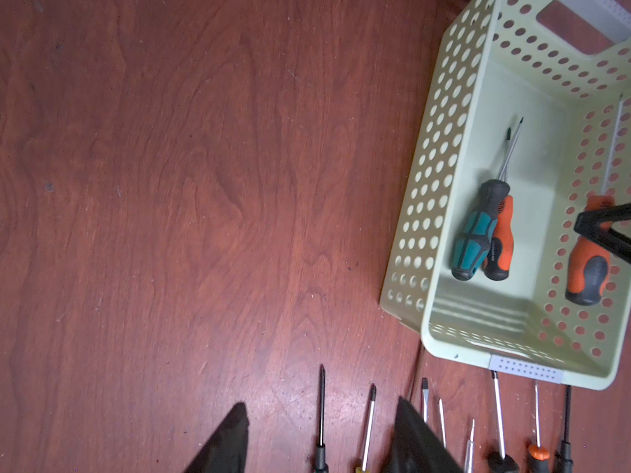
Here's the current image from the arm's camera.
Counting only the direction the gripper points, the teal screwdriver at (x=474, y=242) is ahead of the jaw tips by eighteen centimetres.
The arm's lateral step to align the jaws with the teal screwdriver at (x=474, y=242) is fourteen centimetres to the right.
